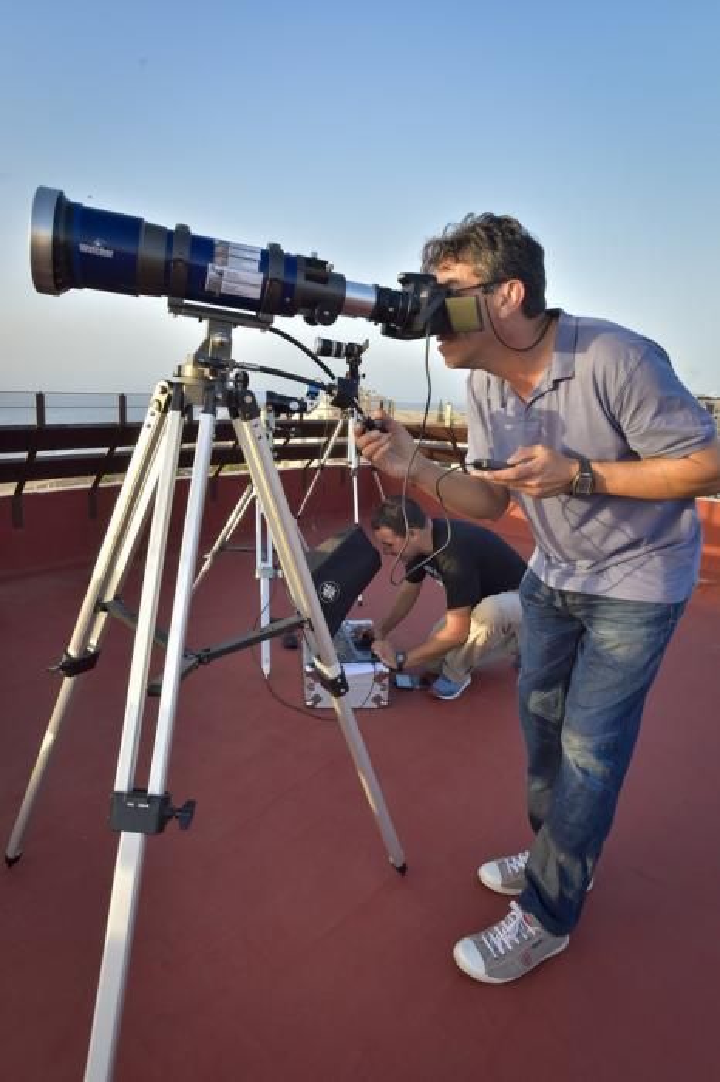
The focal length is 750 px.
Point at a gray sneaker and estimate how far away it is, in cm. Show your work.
Location: (509, 874)
Edge pixels: (478, 872), (594, 880)
Size in the image = sqrt((594 - 478)^2 + (880 - 872)^2) = 116 px
Physical size ≈ 25.9 cm
Distance = focal length * physical size / size in the image = 750 * 25.9 / 116 = 167.5 cm
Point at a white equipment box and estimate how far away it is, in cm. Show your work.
Location: (354, 673)
Edge pixels: (331, 708), (366, 620)
Size in the image = sqrt((366 - 331)^2 + (708 - 620)^2) = 95 px
Physical size ≈ 30.7 cm
Distance = focal length * physical size / size in the image = 750 * 30.7 / 95 = 242.4 cm
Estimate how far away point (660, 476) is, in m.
1.232
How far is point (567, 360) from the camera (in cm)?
129.4
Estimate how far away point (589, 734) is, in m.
1.375
